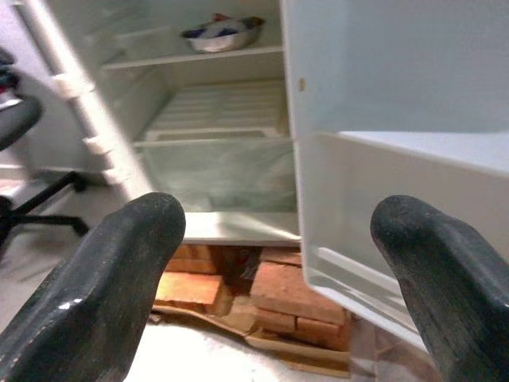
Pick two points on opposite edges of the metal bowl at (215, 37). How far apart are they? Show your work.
Physical size ≈ 13.4 cm
Edges: (187, 42), (261, 31)
Size in the image = √((261 - 187)² + (42 - 31)²) = 75 px
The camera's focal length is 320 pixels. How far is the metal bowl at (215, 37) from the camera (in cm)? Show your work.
Distance = focal length × physical size / size in the image = 320 × 13.4 / 75 = 57.2 cm
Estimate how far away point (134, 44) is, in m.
0.61
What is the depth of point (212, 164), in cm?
75.0
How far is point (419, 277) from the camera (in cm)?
8.0
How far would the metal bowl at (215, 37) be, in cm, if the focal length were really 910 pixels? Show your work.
Distance = focal length × physical size / size in the image = 910 × 13.4 / 75 = 162.6 cm
